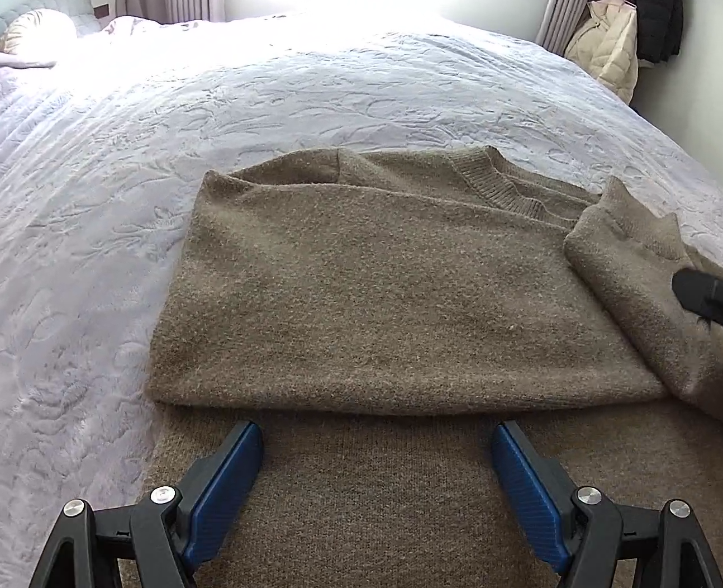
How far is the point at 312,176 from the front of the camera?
0.208 metres

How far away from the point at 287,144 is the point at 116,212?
0.140m

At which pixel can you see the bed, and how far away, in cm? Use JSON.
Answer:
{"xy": [94, 185], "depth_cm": 22.5}

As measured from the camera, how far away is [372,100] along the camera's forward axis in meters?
0.312

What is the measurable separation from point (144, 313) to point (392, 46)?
0.605 m

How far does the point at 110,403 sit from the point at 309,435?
0.307 feet

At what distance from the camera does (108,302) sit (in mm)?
150

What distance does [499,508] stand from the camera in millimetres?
87

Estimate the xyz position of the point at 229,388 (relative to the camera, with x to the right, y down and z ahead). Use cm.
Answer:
(-4.6, 3.2, 11.1)

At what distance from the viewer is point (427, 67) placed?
1.336 ft

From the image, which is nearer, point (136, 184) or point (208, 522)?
point (208, 522)

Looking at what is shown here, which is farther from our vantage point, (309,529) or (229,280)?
(229,280)

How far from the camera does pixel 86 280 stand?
6.27 inches

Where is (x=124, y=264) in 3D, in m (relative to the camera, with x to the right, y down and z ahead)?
(-0.138, -0.021, 0.168)

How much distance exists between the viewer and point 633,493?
0.272 ft

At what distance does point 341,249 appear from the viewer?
16.2 centimetres

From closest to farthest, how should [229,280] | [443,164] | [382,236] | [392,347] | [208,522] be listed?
[208,522], [392,347], [229,280], [382,236], [443,164]

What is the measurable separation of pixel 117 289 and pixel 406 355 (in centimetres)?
15.7

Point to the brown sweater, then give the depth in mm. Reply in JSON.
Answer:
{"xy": [390, 308], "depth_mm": 138}
